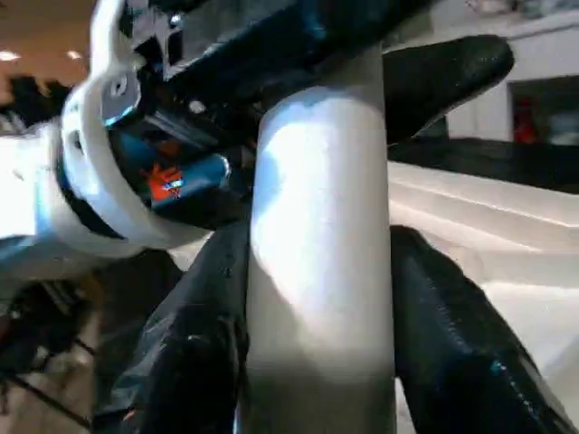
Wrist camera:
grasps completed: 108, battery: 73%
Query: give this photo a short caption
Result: close-up from a robot's gripper
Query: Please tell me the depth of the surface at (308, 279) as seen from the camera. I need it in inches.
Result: It's about 3.2 in away.
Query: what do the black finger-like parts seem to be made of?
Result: they look like shiny black plastic or rubber.
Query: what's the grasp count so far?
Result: 108 grasps
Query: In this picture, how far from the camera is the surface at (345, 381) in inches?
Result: Close to 3.0 in.
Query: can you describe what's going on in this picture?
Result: a close-up shows a smooth white cylinder between dark, glossy gripper-like parts. on the left there's white and black robotic hardware with a small orange-red mark on it. the background is blurry, with pale ledge-like surfaces on the right and a dim, cluttered area on the left.
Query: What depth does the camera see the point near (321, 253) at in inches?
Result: 3.3 in.
